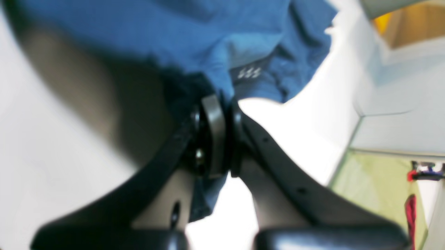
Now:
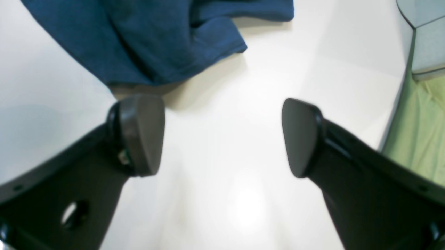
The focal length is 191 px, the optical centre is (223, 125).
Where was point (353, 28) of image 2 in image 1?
[322, 110]
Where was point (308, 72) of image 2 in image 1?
[288, 134]
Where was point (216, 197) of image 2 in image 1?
[213, 211]
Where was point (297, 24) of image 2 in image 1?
[289, 101]
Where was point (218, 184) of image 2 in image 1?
[216, 202]
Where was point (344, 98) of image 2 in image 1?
[306, 156]
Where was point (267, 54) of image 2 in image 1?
[267, 118]
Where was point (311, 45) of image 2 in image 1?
[294, 117]
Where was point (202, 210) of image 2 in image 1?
[202, 218]
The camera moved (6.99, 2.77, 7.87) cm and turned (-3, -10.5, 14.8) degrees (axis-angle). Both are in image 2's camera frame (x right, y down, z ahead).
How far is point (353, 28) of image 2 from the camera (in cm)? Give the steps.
Match in image 1: (322, 110)
Lens distortion: small
With the camera's turn undone = (322, 110) rotated by (3, 10.5, -14.8) degrees = (363, 64)
Disparity in y = 64 − 28 = 36 px
Pixels from centre = 64 − 125 = -61 px
Depth = (focal length × move down − pixels from centre × move ahead) ÷ disparity = (191 × 2.77 − (-61) × 7.87) ÷ 36 = (529.07 − (-480.07)) ÷ 36 = 1009.14 ÷ 36 = 28.0 cm
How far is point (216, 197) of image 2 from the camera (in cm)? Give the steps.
Match in image 1: (213, 211)
Lens distortion: small
With the camera's turn undone = (213, 211) rotated by (3, 10.5, -14.8) degrees = (269, 196)
Disparity in x = 269 − 216 = 53 px
Pixels from centre = 269 − 223 = 46 px
Depth = (focal length × move right − pixels from centre × move ahead) ÷ disparity = (191 × 6.99 − 46 × 7.87) ÷ 53 = (1335.09 − 362.02) ÷ 53 = 973.07 ÷ 53 = 18.4 cm
